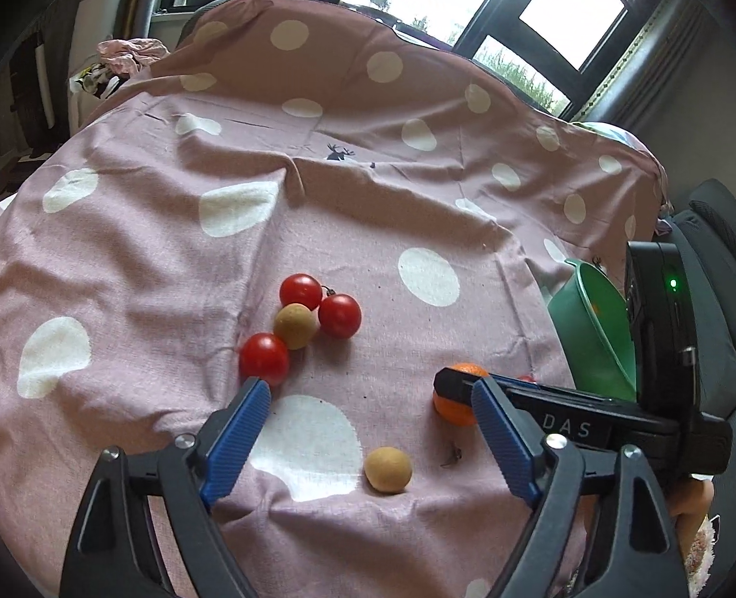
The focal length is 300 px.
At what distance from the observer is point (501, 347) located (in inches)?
9.72

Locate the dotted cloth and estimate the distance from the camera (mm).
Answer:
(422, 180), 372 mm

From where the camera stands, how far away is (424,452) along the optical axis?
170 millimetres

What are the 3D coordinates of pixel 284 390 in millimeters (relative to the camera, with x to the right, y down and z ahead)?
(-50, 54, 163)

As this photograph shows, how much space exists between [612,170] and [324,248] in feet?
2.44

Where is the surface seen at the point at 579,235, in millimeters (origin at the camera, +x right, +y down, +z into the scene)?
(468, -144, 519)

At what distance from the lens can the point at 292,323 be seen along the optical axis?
166 mm

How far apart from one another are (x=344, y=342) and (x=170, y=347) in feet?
0.38

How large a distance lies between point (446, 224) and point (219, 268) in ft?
0.78

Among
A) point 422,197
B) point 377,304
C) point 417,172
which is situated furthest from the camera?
point 417,172

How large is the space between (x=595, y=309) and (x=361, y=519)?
40.0cm

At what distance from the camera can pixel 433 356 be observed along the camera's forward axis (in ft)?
0.72

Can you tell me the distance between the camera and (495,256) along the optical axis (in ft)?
1.05

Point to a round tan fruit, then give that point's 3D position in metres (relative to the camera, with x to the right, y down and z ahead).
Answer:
[388, 468], at (0.010, 0.090, 0.137)

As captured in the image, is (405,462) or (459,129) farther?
(459,129)

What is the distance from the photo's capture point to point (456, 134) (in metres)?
0.47

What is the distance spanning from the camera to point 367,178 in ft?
0.91

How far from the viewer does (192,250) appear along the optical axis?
7.02 inches

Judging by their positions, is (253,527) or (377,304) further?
(377,304)
